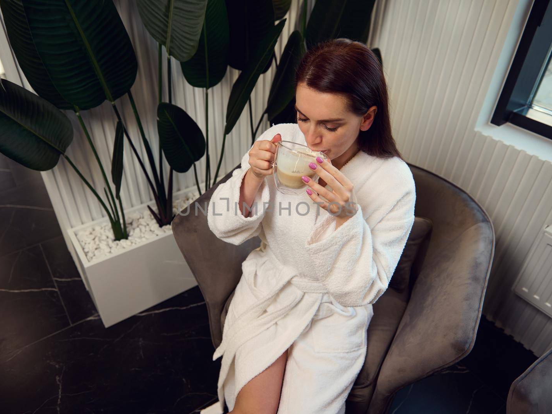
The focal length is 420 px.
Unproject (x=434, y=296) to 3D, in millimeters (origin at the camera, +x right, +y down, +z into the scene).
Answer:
(456, 259, 1213)

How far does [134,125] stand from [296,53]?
715 mm

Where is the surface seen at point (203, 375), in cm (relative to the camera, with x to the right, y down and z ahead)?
(-29, 68, 167)

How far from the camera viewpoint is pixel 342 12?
158 cm

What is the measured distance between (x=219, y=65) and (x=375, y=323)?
3.40ft

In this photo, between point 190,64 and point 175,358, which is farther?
point 175,358

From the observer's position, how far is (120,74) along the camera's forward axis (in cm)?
133

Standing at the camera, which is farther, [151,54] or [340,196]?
[151,54]

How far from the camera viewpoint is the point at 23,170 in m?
2.78

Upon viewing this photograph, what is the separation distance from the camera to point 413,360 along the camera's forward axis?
3.56 ft

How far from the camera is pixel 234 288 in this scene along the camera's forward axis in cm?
143

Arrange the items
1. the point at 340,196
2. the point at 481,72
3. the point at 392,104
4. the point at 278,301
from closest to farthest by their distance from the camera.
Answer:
the point at 340,196 < the point at 278,301 < the point at 481,72 < the point at 392,104

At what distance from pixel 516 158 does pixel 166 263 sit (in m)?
1.45

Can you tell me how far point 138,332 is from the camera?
1817mm

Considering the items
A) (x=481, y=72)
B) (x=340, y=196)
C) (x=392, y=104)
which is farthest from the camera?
(x=392, y=104)

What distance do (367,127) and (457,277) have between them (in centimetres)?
50

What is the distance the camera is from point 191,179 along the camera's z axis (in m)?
2.03

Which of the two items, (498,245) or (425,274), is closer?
(425,274)

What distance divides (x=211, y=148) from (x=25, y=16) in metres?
1.02

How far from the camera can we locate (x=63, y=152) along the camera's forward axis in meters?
1.42

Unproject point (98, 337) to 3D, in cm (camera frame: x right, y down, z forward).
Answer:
(-77, 56, 179)

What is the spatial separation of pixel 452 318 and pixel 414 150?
96cm

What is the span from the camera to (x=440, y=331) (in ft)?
3.53
